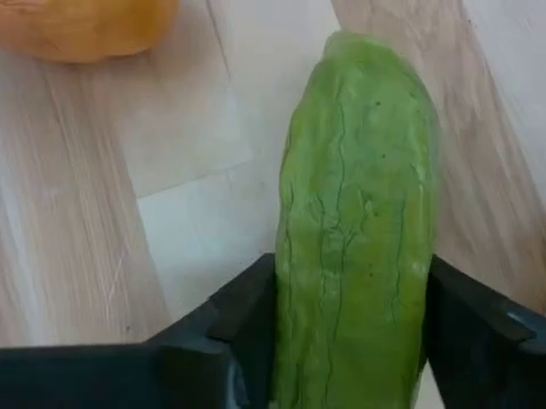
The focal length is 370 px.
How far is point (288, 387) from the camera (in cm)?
8.5
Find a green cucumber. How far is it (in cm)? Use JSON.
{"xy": [356, 205], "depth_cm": 8.5}
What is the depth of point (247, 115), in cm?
13.1
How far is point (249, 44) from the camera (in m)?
0.133
